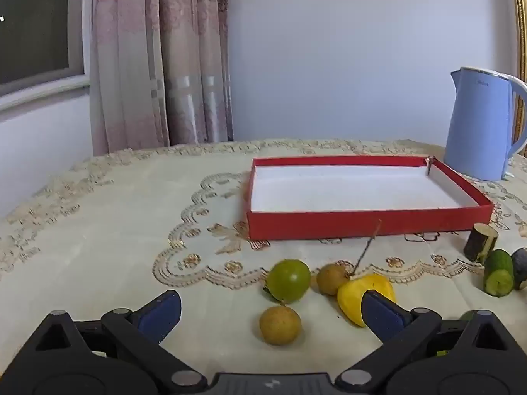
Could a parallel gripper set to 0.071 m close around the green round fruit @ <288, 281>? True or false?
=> True
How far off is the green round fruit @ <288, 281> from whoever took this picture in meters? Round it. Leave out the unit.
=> 0.22
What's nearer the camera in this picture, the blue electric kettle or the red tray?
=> red tray
